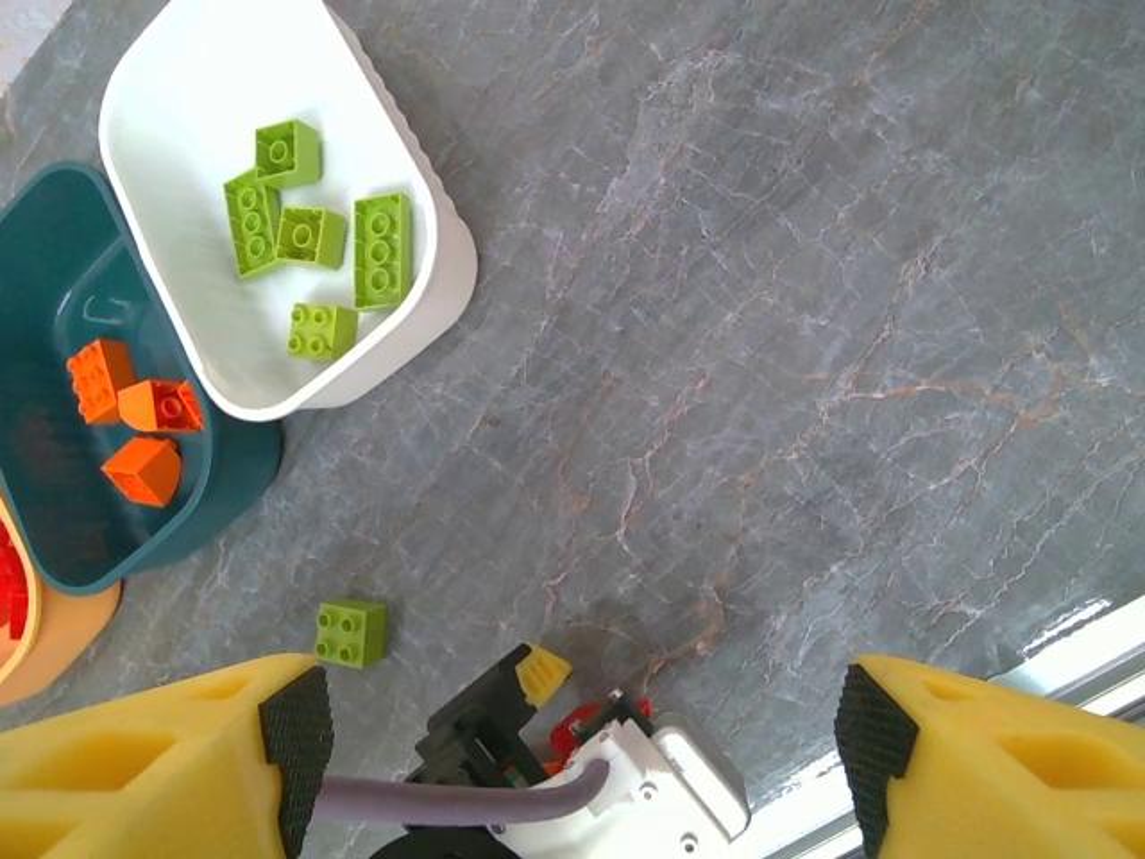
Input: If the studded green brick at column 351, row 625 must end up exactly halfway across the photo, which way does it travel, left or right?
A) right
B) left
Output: A
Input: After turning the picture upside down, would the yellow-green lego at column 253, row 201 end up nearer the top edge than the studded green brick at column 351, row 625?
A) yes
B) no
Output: B
